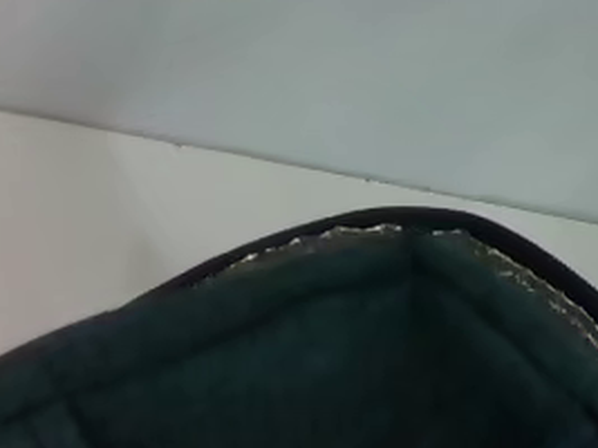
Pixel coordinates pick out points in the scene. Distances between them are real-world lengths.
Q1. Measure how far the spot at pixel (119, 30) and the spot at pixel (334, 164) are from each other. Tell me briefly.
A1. roughly 17.5 cm

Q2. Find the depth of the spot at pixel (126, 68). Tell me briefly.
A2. The depth is 47.9 cm.

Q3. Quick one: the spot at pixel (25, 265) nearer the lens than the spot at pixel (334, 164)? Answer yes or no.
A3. yes

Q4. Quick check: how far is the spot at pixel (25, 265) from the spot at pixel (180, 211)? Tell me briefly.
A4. That's roughly 8.6 cm.

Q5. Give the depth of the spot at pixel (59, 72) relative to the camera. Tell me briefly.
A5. About 46.7 cm from the camera.

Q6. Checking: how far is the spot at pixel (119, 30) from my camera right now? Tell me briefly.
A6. About 45.8 cm from the camera.

